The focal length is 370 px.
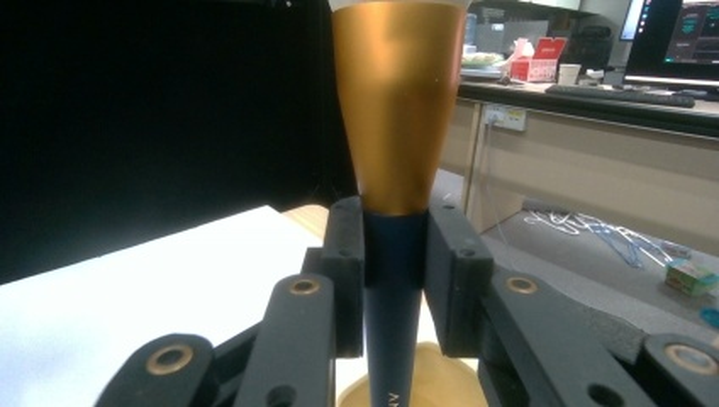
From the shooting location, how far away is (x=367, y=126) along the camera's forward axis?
0.264 ft

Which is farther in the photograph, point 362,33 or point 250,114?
point 250,114

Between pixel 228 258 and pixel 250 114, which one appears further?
pixel 250 114

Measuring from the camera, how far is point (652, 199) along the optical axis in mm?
1243

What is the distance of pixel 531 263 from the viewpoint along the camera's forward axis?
1.71 m

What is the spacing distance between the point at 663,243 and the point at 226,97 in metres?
2.21

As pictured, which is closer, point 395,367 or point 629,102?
point 395,367

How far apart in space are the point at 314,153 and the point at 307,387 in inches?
56.25

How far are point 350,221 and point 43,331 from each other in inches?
16.78

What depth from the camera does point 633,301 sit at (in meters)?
1.49

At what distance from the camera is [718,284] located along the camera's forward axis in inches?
60.04

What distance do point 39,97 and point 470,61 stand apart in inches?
64.53

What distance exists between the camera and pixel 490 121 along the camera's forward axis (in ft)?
5.08

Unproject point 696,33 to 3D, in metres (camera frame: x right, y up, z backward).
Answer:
(1.251, 0.631, -1.363)

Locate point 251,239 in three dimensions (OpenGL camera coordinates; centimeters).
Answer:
(-15.1, -5.2, -52.2)

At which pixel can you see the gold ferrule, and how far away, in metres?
(399,102), 0.077 metres

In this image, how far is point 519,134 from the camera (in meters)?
1.50

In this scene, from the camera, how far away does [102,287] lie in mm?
420
